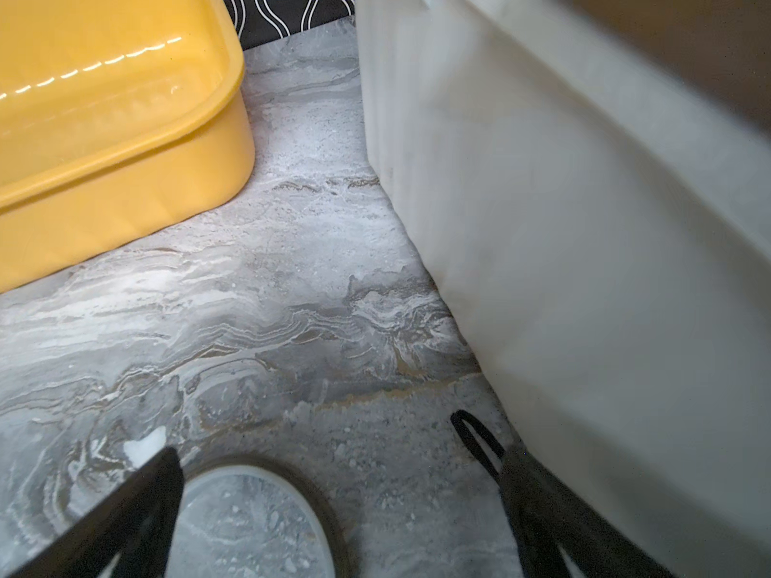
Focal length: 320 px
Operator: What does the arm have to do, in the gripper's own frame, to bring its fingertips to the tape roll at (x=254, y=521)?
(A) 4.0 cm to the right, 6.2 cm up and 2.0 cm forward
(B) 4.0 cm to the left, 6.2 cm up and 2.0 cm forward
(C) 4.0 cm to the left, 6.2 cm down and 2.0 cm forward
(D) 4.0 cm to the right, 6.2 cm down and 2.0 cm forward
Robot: (C)
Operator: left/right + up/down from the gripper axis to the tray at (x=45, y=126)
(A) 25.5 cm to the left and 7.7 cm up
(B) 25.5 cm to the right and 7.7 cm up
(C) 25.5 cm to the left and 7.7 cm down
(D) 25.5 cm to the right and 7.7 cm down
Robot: (A)
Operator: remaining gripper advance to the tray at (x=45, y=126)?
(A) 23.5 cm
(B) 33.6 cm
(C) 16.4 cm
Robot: (A)
